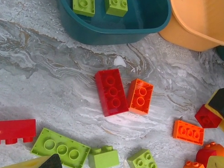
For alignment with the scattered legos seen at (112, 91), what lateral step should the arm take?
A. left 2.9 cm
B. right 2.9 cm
A
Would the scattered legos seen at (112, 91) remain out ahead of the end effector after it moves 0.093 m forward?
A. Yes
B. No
A
